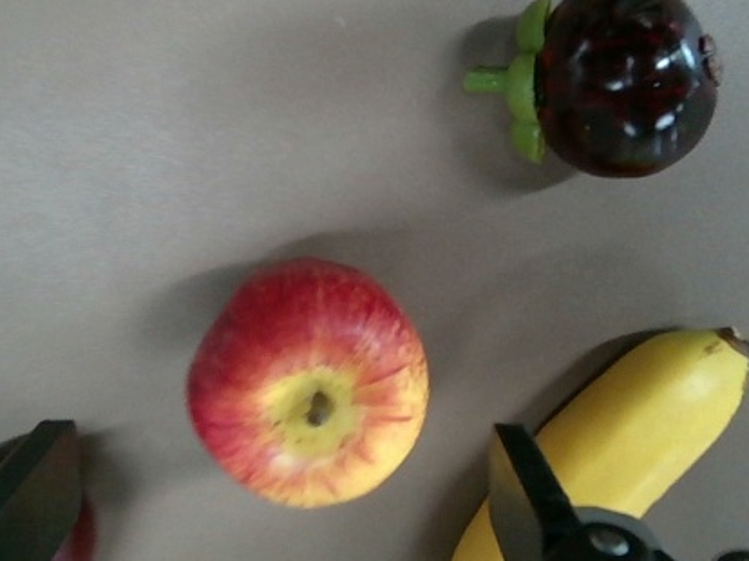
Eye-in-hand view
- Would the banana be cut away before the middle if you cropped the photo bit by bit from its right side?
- Yes
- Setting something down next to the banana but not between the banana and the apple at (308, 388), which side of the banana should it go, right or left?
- Right
